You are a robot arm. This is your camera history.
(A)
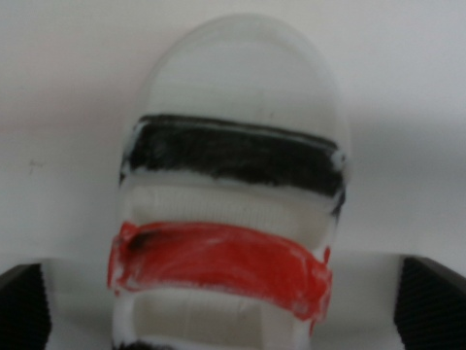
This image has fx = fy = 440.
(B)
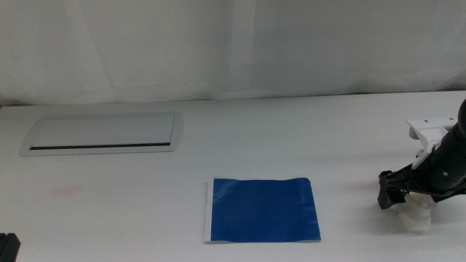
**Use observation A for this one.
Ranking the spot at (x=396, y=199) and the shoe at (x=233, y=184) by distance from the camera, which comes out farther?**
the spot at (x=396, y=199)

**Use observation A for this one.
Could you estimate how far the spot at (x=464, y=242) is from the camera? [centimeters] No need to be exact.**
12 centimetres

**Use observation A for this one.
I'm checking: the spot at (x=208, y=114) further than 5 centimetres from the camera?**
yes

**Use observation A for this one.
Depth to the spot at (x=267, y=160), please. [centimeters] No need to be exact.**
9 centimetres

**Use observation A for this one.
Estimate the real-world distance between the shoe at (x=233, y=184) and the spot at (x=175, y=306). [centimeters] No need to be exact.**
3 centimetres

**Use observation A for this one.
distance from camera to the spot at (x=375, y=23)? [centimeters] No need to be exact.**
11 centimetres

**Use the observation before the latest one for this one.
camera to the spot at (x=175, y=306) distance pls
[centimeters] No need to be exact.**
9 centimetres

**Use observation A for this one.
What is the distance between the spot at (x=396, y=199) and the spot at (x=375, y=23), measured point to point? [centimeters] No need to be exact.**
5 centimetres

